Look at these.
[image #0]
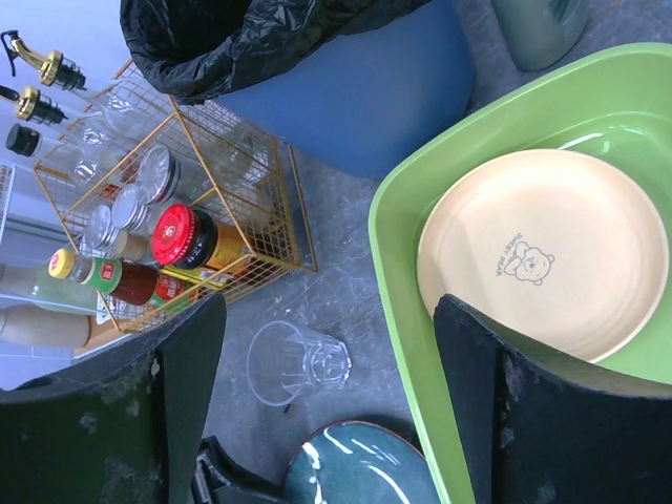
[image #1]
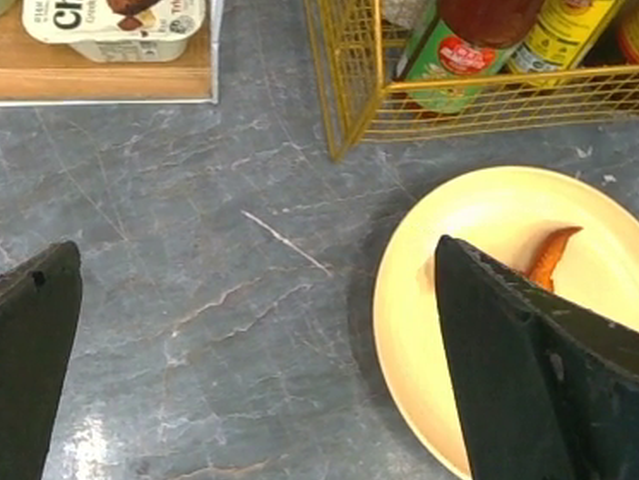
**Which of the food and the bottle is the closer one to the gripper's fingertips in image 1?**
bottle

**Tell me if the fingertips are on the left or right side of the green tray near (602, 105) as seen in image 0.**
left

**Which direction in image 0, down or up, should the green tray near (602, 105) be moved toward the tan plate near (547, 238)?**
down

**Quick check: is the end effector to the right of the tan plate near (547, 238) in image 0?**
no

